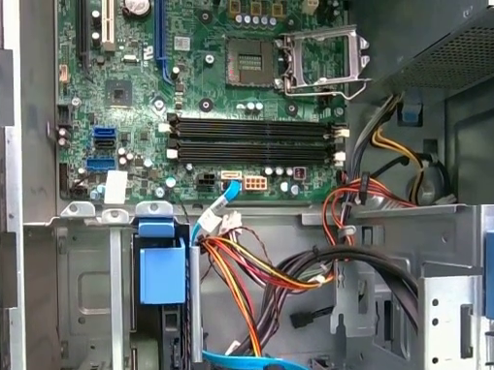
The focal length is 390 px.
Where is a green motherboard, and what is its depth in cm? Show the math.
Location: (198, 58)
Edge pixels: (57, 100), (343, 100)
Size in pixels = 343 - 57 = 286 px
Real size: about 24.0 cm
Depth = focal length * real size / size in pixels = 390 * 24.0 / 286 = 32.7 cm
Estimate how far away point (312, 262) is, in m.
0.297
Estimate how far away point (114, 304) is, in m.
0.179
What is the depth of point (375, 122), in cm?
32.7
